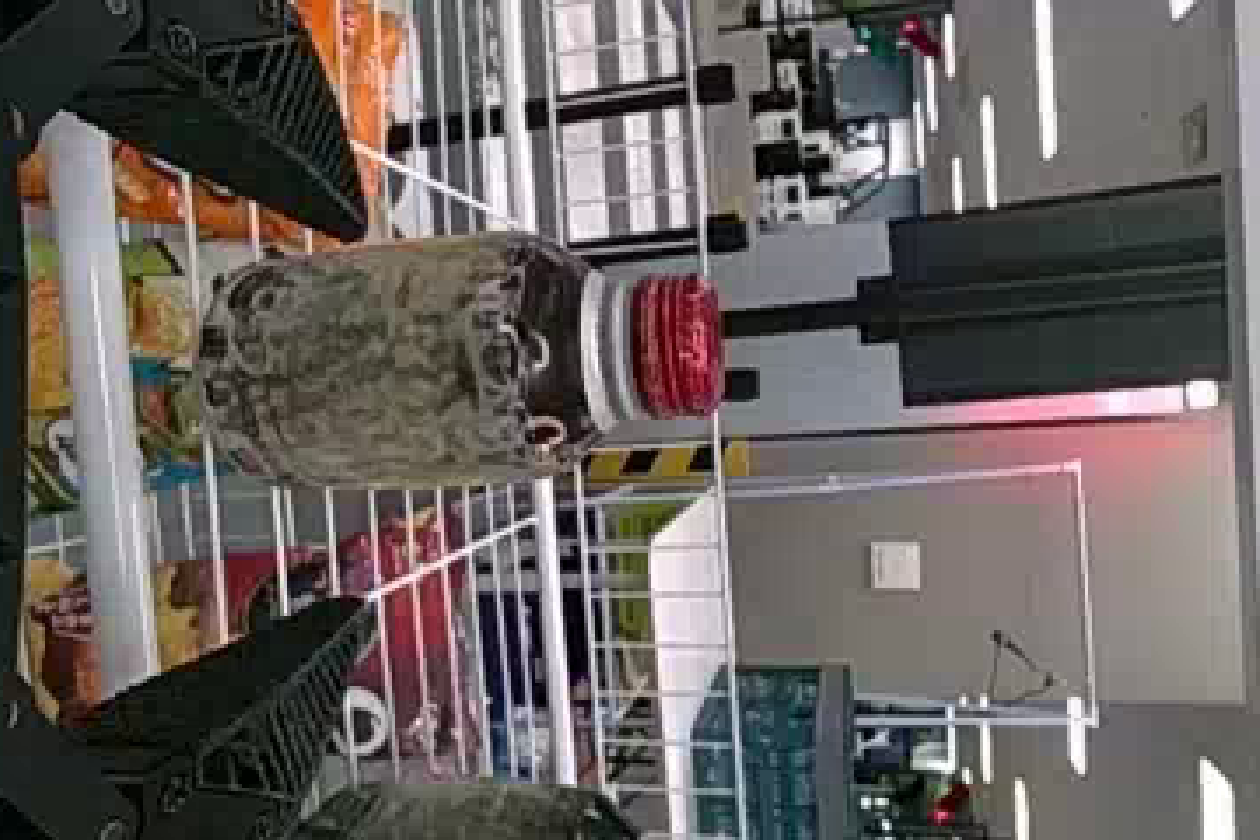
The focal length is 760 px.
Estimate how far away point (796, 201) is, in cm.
846.6
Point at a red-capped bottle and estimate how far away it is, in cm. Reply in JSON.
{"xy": [421, 362], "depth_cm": 17.6}
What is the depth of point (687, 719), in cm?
119.4
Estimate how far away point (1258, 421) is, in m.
0.336
